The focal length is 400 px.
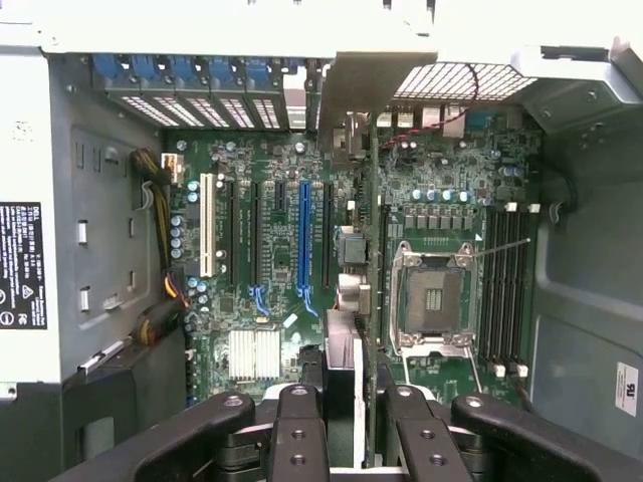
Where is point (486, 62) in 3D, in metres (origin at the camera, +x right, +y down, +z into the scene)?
(0.080, -0.089, 0.189)

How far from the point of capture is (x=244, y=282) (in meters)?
0.344

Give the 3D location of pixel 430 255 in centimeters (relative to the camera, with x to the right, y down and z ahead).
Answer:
(9.6, 0.8, 34.5)

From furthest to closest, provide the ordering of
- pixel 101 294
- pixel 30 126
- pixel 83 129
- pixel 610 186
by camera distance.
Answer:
pixel 610 186 > pixel 101 294 > pixel 83 129 > pixel 30 126

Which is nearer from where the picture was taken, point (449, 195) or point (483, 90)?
point (483, 90)

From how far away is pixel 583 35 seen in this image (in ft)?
0.675

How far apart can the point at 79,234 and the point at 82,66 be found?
93 mm

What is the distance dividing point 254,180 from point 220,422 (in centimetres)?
26.4

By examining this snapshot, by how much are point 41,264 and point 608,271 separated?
0.344 metres

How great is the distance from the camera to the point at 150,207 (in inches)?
12.42

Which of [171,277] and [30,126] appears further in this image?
[171,277]

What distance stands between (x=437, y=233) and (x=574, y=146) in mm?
122

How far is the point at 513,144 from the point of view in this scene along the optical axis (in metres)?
0.343

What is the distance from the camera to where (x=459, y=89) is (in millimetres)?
277

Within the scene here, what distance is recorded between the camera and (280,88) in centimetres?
22.9

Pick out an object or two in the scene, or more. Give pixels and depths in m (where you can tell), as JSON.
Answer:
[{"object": "empty processor socket", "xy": [432, 302], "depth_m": 0.350}, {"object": "motherboard", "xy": [272, 302], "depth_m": 0.345}, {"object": "gpu", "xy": [354, 291]}]

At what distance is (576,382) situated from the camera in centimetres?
29.8

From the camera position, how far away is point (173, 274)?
32.1cm
